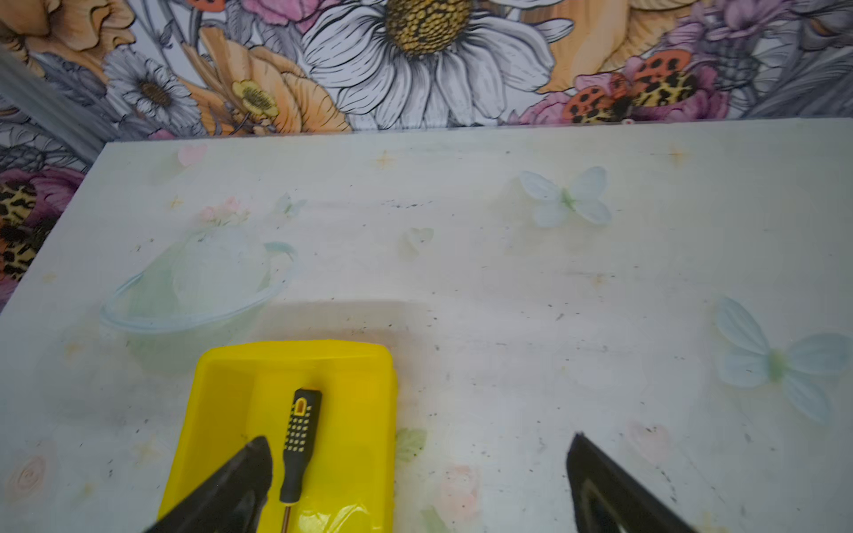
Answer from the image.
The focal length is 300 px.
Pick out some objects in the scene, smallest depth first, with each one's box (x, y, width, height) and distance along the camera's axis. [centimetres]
1. black handled screwdriver: [280, 389, 42, 144]; 28.2 cm
2. yellow plastic bin: [159, 341, 238, 192]; 30.1 cm

